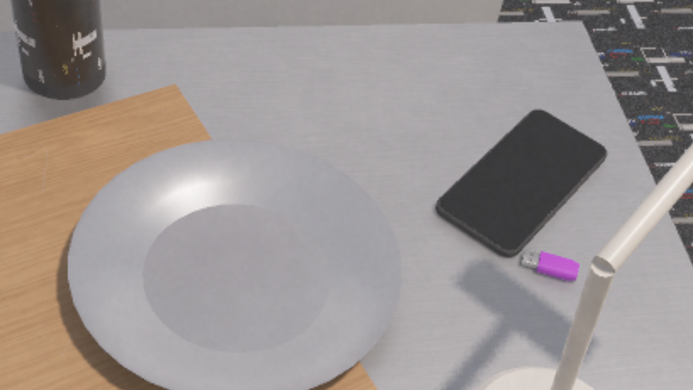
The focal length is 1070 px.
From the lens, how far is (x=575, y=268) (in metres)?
0.80

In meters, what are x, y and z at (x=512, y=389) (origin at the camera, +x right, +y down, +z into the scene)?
(0.111, 0.130, 0.708)

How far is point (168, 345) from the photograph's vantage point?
0.71 metres

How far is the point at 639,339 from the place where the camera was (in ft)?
2.53

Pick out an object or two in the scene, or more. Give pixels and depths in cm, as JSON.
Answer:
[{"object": "plate", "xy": [234, 270], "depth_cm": 76.6}]

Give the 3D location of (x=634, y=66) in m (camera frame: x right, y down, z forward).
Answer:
(0.562, -0.248, 2.106)

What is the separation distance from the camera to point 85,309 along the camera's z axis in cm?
70.8

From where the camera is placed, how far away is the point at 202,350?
2.352 feet

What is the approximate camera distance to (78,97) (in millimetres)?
869

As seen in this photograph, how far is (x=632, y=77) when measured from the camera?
2.08 m

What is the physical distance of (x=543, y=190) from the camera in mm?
847
